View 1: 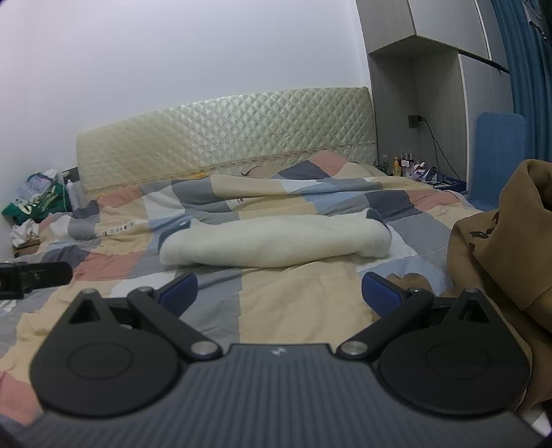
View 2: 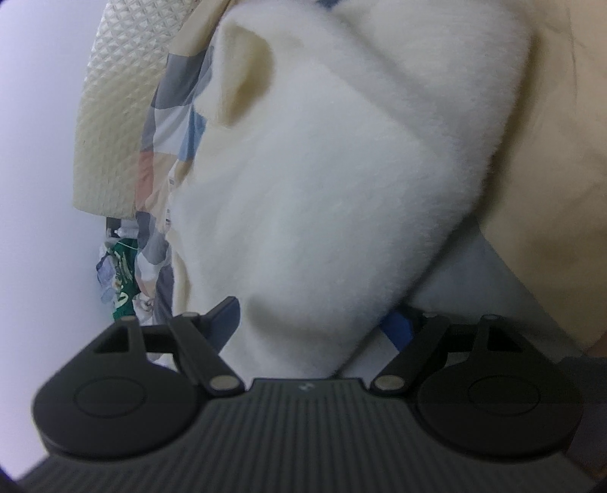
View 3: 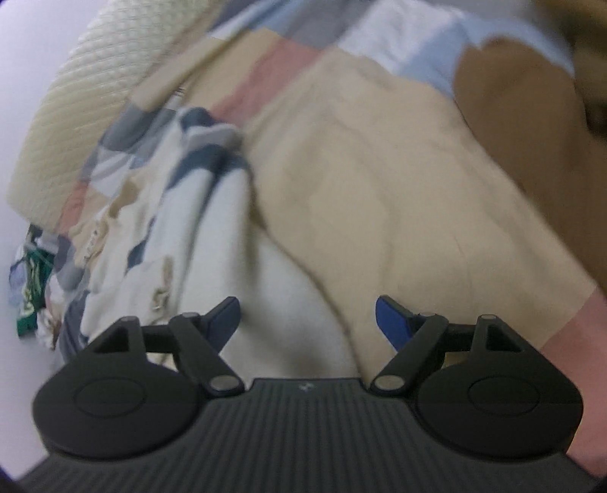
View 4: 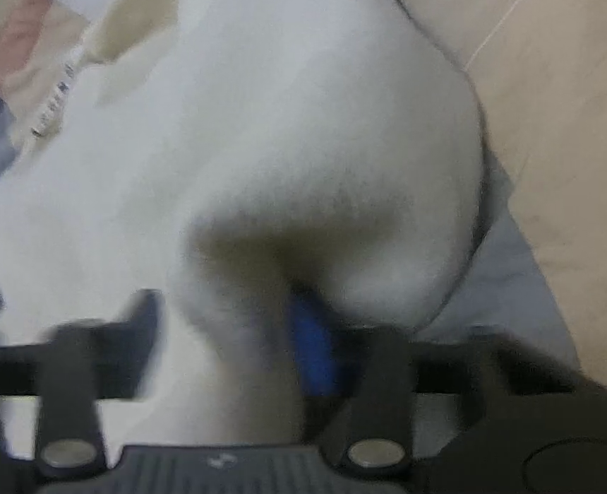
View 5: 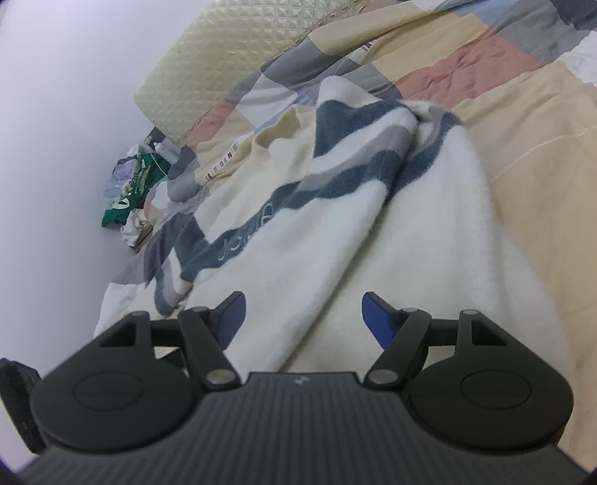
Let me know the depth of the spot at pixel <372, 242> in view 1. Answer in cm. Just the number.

52.0

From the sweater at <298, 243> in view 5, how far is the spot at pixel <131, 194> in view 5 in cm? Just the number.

127.5

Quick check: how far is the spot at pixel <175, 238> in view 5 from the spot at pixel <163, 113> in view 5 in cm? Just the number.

83.7

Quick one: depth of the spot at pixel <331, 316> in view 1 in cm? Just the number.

37.6

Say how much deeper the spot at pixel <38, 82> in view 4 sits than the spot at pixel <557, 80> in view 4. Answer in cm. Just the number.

58.0

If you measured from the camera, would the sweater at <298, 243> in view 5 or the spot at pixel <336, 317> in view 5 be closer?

spot at pixel <336, 317> in view 5

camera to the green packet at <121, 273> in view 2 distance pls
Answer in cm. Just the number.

121.3

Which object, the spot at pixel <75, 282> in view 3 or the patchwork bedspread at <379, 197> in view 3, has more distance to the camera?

spot at pixel <75, 282> in view 3

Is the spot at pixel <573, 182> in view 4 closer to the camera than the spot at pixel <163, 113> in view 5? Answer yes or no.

Yes.

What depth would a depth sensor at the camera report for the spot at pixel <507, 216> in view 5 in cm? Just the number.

16.8

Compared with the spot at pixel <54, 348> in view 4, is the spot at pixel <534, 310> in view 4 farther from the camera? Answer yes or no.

Yes.

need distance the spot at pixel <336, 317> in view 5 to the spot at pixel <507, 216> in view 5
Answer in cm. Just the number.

15.4

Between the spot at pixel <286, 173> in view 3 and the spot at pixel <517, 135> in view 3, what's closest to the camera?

spot at pixel <517, 135> in view 3

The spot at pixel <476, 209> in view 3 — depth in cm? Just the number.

14.4

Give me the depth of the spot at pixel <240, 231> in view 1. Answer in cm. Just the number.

59.2

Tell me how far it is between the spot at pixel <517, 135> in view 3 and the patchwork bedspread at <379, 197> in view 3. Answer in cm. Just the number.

10.6

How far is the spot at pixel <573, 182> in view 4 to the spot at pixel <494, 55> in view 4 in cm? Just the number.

7.5

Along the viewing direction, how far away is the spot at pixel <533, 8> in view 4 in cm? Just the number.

20.0

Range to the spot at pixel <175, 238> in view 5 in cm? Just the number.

66.9

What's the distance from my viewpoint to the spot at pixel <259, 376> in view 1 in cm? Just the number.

4.7

